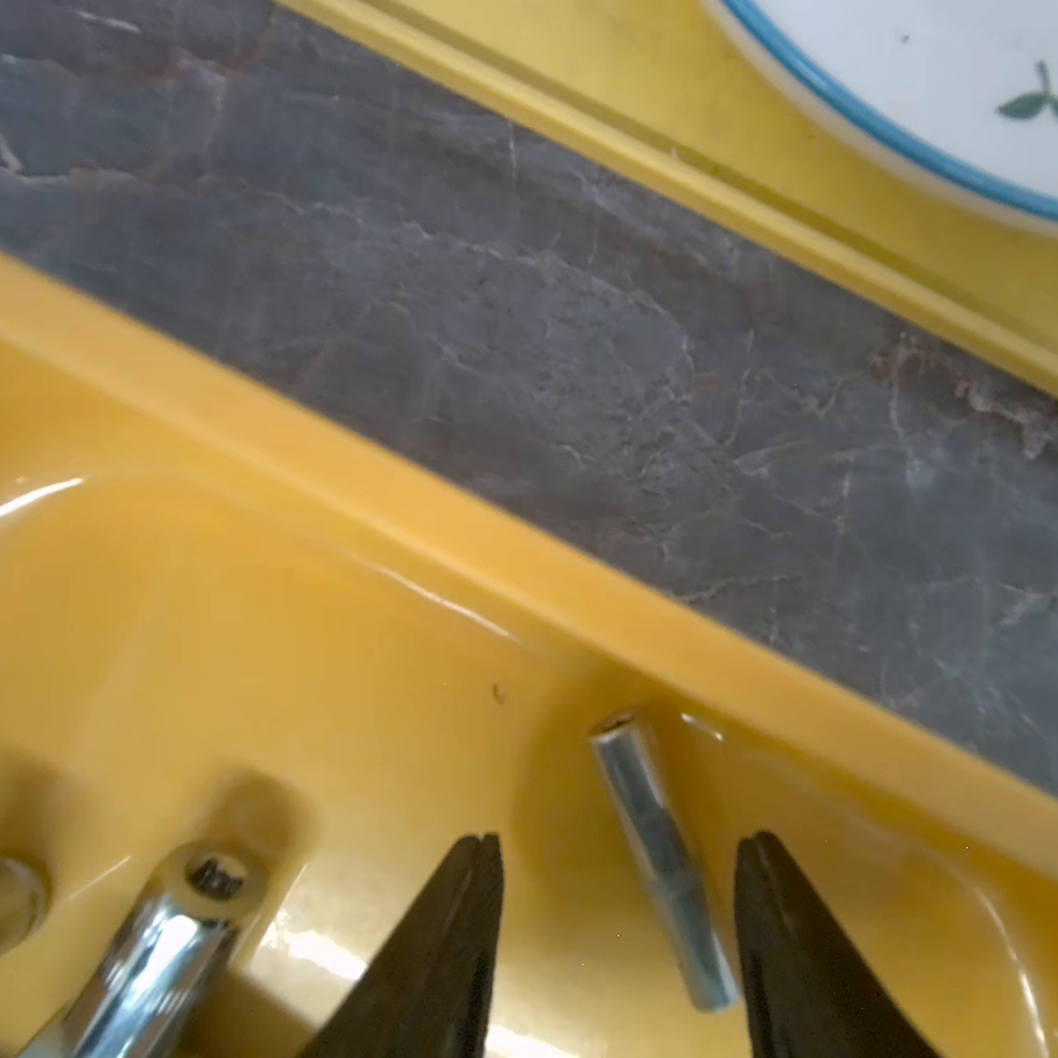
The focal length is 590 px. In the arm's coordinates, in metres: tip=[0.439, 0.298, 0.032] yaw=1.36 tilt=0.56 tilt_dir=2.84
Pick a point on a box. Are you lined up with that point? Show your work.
Box: at (155, 641)
Going straight down, the gripper lands at: (618, 847)
Offset right in the image ≈ -0.082 m
Offset up in the image ≈ 0.031 m
Image right, in the arm's axes = (cos(yaw), sin(yaw)) = (cos(1.36), sin(1.36)) = (0.209, 0.978)
Image up, in the arm's axes = (-sin(yaw), cos(yaw)) = (-0.978, 0.209)
Move = offset right × image right + offset up × image up = -0.082 × (0.209, 0.978) + 0.031 × (-0.978, 0.209) = (-0.047, -0.074) m
New position = tip + move = (0.439, 0.298) + (-0.047, -0.074) = (0.392, 0.224) m
Distance to move = √((-0.047)² + (-0.074)²) = 0.088 m
Lined up (within 0.02 m)? 0.088 ≥ 0.02, so no
